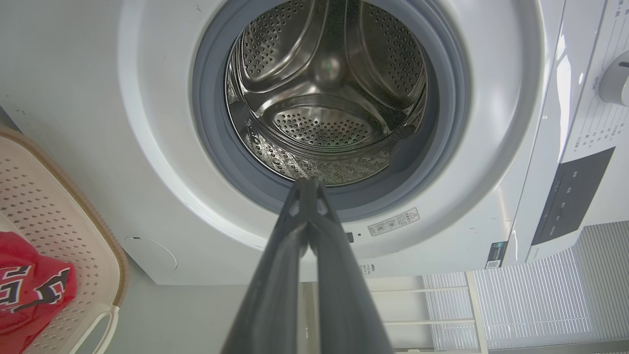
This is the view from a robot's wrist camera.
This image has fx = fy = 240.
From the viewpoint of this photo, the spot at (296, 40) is 24.1 inches away.
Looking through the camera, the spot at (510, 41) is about 9.5 inches away.
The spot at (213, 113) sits 12.8 inches from the camera.
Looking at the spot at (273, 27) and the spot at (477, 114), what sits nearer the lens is the spot at (477, 114).
